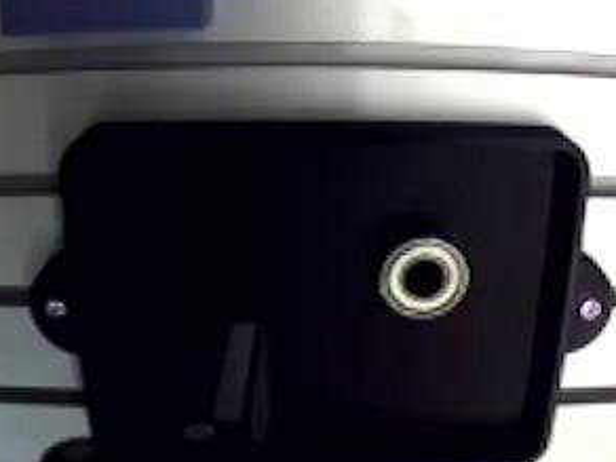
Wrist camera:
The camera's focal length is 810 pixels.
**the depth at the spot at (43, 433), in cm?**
35.5 cm

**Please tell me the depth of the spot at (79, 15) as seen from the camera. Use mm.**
265 mm

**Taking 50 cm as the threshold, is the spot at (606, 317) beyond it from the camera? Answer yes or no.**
No

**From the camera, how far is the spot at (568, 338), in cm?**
32.5 cm

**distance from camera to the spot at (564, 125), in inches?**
12.1 in

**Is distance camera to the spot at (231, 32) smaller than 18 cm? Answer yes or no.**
No

